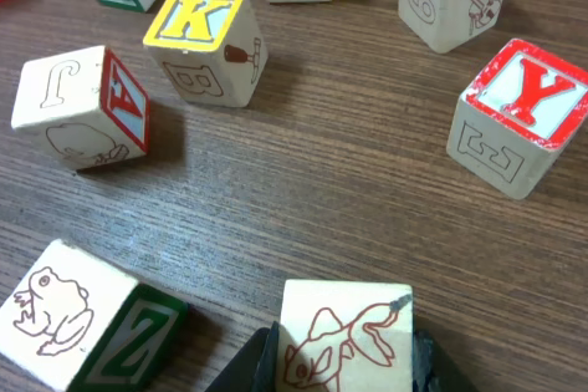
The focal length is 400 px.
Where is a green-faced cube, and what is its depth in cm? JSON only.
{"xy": [85, 325], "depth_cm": 9.7}
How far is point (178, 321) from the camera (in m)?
0.122
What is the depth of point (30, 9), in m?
0.200
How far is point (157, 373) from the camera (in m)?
0.119
